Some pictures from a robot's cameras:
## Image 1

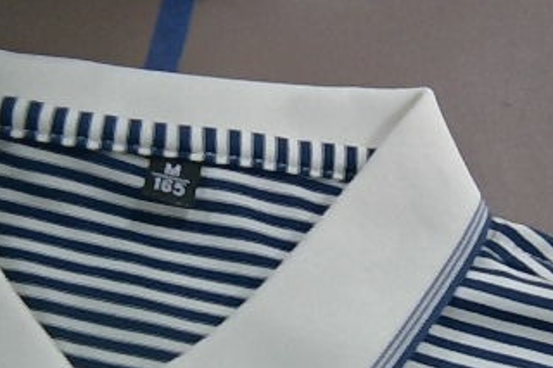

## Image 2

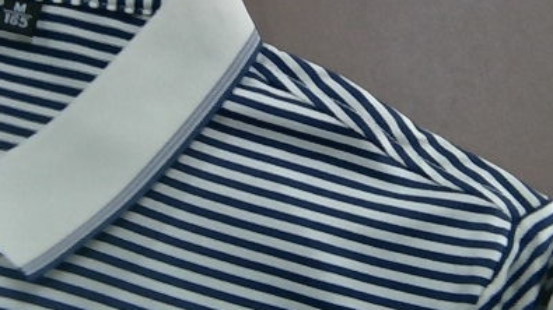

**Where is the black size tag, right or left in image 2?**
Left.

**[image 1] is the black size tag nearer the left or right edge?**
Left.

